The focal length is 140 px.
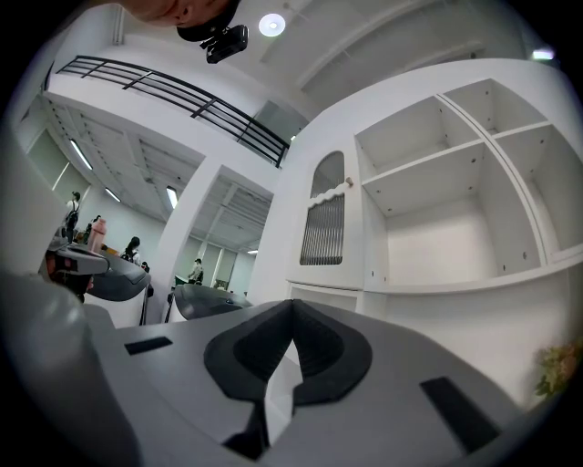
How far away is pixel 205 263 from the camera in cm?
605.9

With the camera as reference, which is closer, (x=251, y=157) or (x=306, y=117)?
(x=251, y=157)

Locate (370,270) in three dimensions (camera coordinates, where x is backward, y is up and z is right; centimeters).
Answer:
(-32.4, -10.3, 20.1)

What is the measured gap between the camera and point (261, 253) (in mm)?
1452

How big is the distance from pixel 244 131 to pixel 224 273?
6614mm

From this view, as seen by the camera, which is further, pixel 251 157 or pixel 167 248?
pixel 251 157

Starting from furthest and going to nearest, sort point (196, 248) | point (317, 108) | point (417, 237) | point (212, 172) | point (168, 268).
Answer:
point (196, 248)
point (317, 108)
point (212, 172)
point (168, 268)
point (417, 237)

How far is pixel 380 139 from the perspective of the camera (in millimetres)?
502

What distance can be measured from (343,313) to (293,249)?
46.8cm

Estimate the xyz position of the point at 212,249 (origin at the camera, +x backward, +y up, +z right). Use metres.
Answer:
(-6.393, -0.938, -4.079)

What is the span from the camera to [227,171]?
1574 mm

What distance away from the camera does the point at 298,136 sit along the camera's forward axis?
2.219 meters

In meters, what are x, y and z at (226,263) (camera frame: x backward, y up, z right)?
(-6.713, -1.685, -3.492)

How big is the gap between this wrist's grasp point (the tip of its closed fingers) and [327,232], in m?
0.364

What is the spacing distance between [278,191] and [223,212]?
2.180 metres

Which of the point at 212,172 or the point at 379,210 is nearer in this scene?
the point at 379,210

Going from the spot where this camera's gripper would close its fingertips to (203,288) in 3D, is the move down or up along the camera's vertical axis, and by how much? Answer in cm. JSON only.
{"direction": "down", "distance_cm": 34.2}

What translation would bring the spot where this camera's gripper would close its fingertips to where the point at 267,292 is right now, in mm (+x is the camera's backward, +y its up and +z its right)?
(-957, -449, -203)

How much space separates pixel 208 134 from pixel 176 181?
172.0cm

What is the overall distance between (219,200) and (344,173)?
8.935 feet

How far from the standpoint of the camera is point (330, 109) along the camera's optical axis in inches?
63.33

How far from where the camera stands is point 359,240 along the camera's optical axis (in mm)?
336

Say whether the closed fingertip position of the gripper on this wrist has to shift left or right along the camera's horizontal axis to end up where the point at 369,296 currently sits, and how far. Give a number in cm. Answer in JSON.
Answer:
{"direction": "right", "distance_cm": 20.2}

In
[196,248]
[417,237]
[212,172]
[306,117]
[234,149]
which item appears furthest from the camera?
[196,248]

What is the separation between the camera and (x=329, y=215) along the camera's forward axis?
46.5cm

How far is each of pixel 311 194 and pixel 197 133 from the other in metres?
1.770

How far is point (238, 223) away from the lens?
392.0cm
